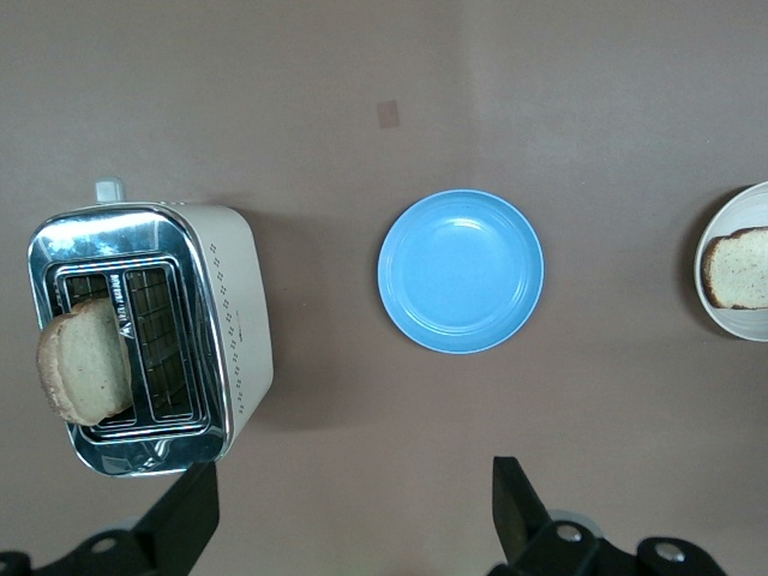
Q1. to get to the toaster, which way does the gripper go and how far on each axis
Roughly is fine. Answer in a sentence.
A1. In gripper coordinates, the offset from the fingertips to the toaster is 17 centimetres left, 6 centimetres up and 24 centimetres forward.

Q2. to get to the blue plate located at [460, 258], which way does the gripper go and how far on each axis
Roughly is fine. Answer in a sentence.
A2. In gripper coordinates, the offset from the fingertips to the blue plate is 10 centimetres right, 7 centimetres up and 41 centimetres forward.

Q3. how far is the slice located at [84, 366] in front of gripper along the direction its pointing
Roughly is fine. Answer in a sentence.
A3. Only counting the approach direction, the slice located at [84, 366] is forward of the fingertip plane by 22 centimetres.

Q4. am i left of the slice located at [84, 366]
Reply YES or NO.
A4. NO

